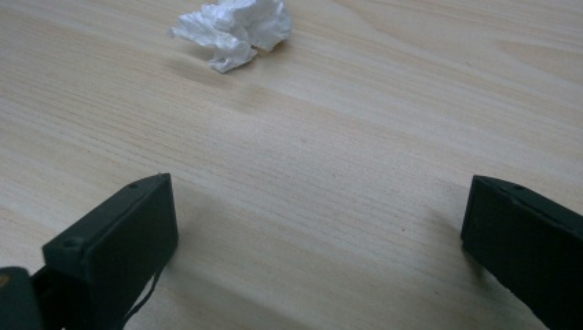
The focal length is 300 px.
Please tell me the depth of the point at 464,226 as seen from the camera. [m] 0.088
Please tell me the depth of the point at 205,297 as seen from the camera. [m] 0.091
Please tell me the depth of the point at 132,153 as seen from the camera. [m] 0.113
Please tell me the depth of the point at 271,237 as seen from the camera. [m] 0.099
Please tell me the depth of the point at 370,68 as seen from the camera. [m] 0.132
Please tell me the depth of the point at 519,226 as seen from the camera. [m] 0.067
